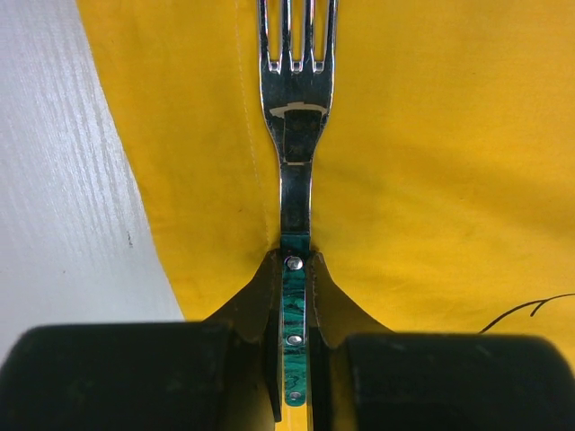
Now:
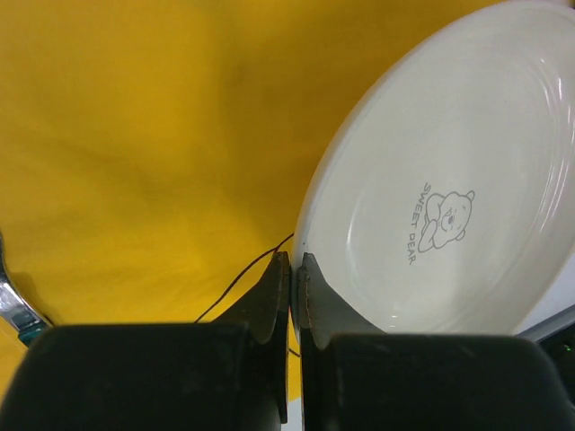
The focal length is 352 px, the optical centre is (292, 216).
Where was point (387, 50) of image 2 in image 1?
out of view
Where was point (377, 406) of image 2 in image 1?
on the gripper
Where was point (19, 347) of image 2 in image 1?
hidden
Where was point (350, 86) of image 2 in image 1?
out of view
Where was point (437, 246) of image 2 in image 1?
out of view
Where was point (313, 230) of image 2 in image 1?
out of view
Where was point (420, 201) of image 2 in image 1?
out of view
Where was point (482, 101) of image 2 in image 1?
out of view
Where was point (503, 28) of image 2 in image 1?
out of view
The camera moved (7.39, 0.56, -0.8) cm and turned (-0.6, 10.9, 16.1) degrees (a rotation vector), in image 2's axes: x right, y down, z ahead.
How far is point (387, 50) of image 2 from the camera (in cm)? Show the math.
Same point in image 1: out of view, so can't triangulate
Estimated depth ≈ 17.0 cm
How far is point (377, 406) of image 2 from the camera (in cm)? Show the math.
Same point in image 1: it moves with the camera, so can't triangulate
Estimated depth ≈ 2.9 cm
